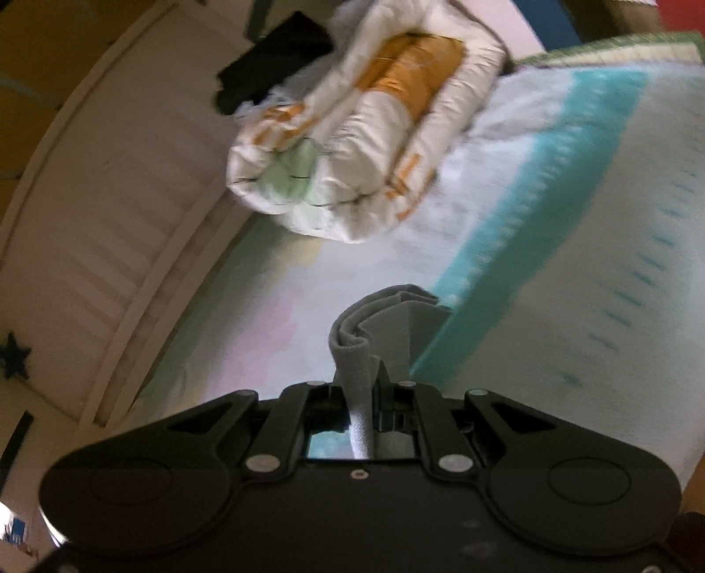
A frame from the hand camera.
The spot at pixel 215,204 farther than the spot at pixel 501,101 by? Roughly 80.3 cm.
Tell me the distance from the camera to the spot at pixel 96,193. Roughly 113.7 cm.
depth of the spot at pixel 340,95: Roughly 48.8 cm.
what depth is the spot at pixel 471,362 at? Roughly 30.8 cm.
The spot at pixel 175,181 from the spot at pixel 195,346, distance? Roughly 80.0 cm.
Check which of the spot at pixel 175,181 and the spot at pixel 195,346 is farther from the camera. The spot at pixel 175,181.
